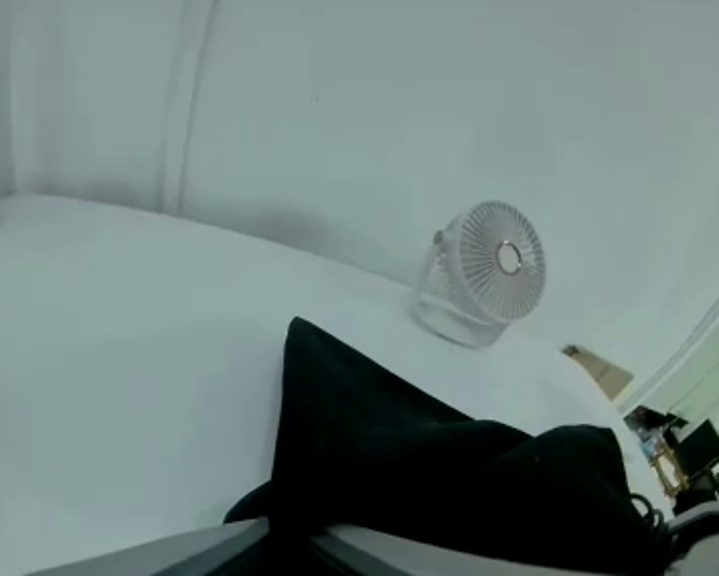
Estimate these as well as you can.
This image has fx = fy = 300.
Depth reading at pixel (92, 479)?
That's 10.2cm.
From the camera, how far is pixel (499, 349)?
46.8cm, roughly.
Depth estimate for pixel (290, 149), please.
Around 45.4cm.
Which is closer to where the photo was taken from, pixel (59, 451) or pixel (268, 408)?
That would be pixel (59, 451).
How far into the scene is pixel (274, 136), counting from the camera?
44.0cm, roughly.
Camera distance of pixel (446, 382)?
32.8cm.
Let me check the distance from pixel (59, 451) to pixel (290, 149).
Straight line: 46.5cm.
